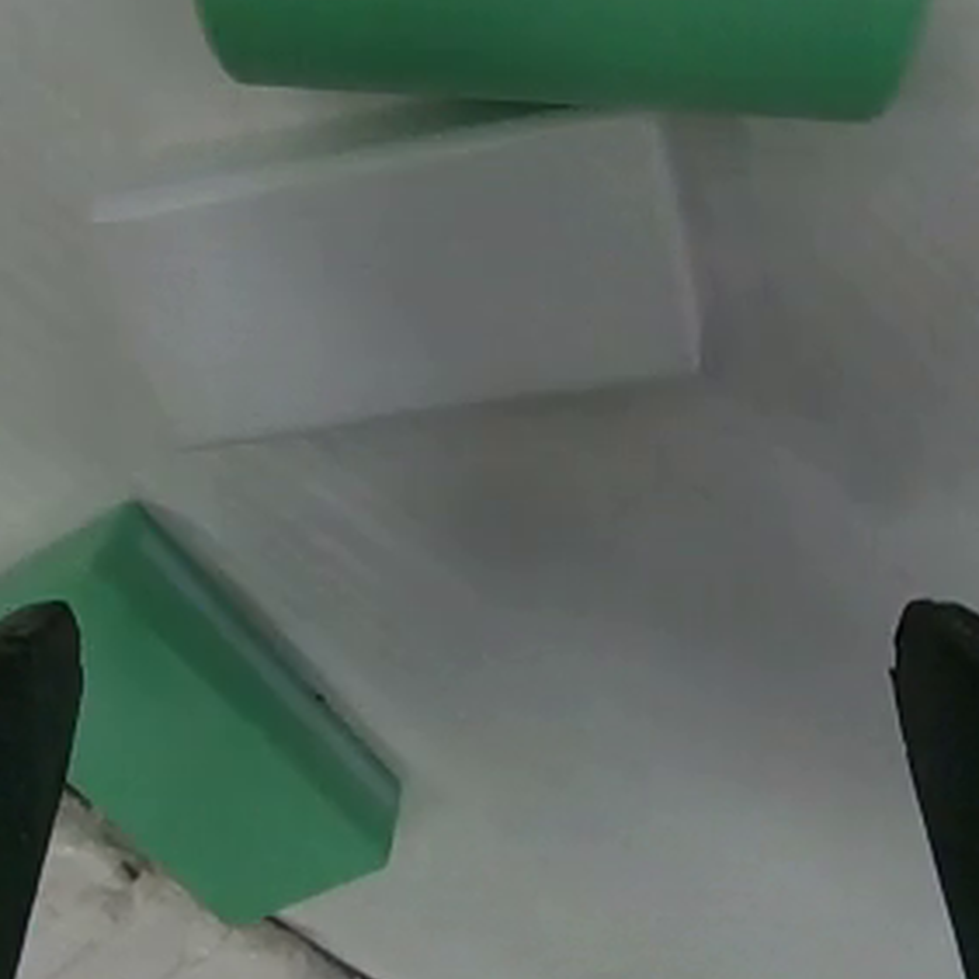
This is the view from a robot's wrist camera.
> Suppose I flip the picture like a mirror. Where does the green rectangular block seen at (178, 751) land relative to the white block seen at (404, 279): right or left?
Right
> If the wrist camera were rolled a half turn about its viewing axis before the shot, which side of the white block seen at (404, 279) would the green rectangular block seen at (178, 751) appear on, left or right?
Right
